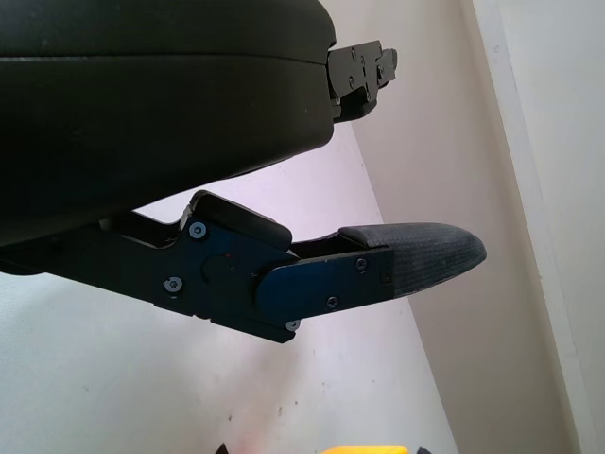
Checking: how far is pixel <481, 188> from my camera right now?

In this image, the depth of pixel <481, 188> is roughly 546 mm.

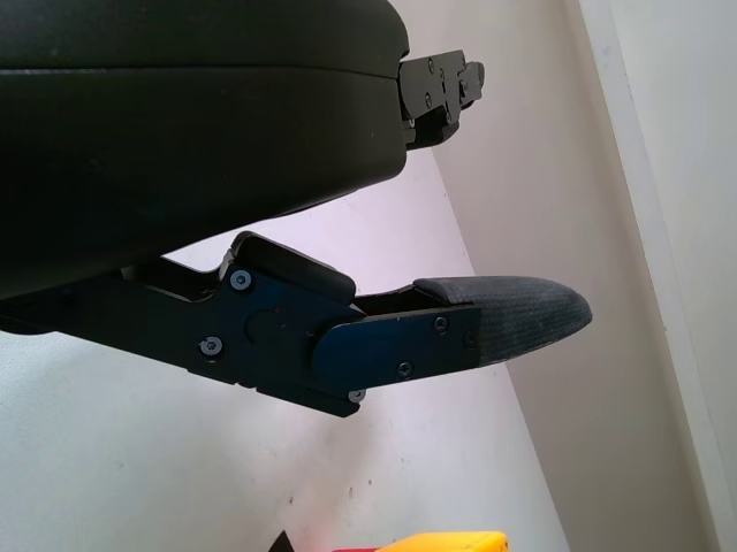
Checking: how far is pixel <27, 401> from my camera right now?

In this image, the depth of pixel <27, 401> is roughly 132 mm.

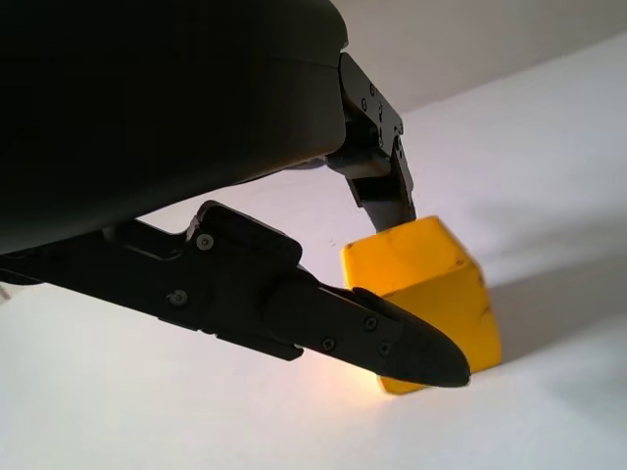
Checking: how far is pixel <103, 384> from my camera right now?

In this image, the depth of pixel <103, 384> is roughly 229 mm.

